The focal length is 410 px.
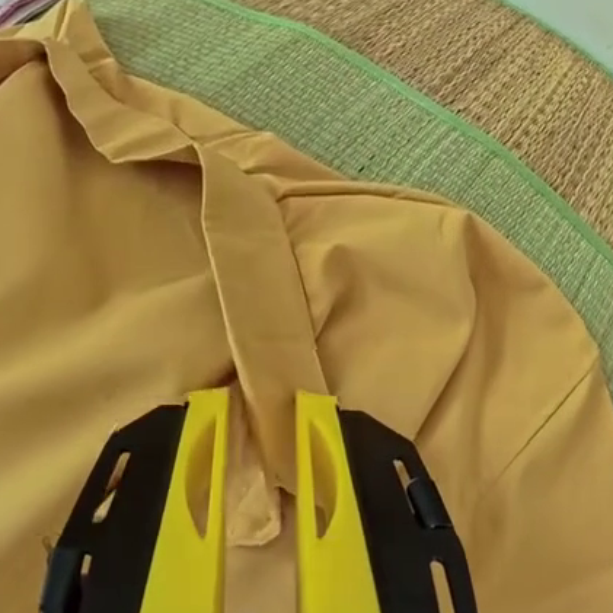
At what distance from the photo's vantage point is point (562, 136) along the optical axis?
34.3 cm

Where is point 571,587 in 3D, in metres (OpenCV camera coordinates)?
(0.187, 0.173, 0.200)

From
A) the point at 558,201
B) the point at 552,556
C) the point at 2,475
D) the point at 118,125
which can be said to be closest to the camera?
the point at 2,475

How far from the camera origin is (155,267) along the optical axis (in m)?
0.23

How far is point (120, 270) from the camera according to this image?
22.4 cm

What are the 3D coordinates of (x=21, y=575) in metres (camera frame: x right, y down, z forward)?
(-0.155, 0.137, 0.152)

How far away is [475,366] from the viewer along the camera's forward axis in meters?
0.24

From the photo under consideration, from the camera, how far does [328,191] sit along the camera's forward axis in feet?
0.86

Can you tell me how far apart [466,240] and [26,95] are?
0.32 metres

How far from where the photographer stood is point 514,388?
0.779ft

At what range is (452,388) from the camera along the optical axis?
0.23 m

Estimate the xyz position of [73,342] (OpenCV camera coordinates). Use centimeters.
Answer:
(-12.4, 1.5, 19.8)

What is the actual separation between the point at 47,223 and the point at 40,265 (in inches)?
1.11

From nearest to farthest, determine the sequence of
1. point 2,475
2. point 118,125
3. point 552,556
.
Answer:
point 2,475 < point 552,556 < point 118,125

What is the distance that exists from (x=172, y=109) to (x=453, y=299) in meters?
0.24

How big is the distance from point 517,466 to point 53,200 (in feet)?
1.06

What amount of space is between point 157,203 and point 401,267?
15.1 cm

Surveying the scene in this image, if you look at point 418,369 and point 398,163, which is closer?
point 418,369

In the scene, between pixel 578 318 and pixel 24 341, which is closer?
pixel 24 341

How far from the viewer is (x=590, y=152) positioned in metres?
0.34

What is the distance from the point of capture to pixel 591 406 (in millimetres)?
240

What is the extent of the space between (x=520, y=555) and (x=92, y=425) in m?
0.26
